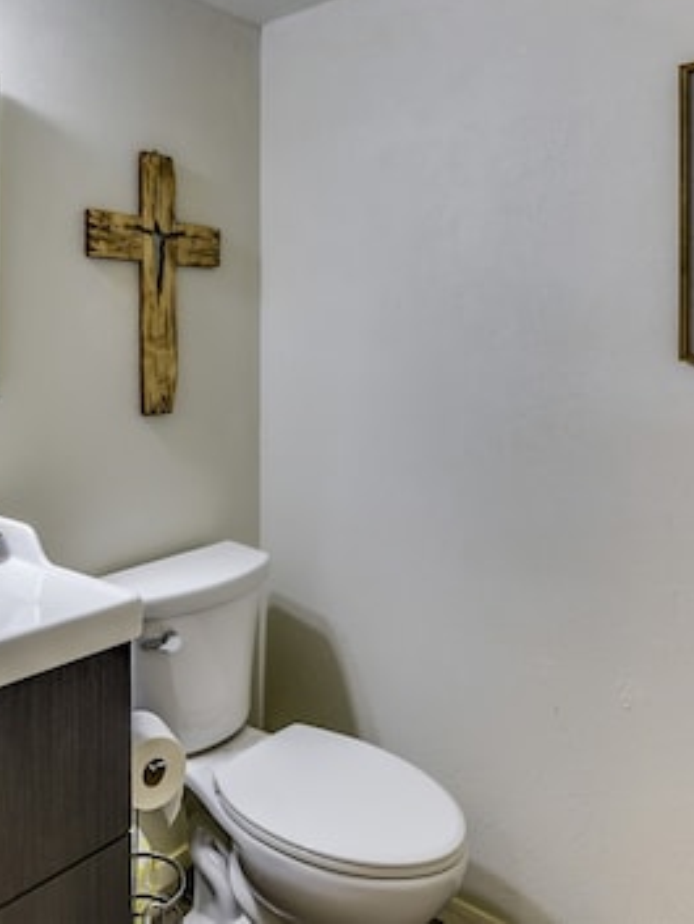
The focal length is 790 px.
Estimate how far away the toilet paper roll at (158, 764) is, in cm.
138.3
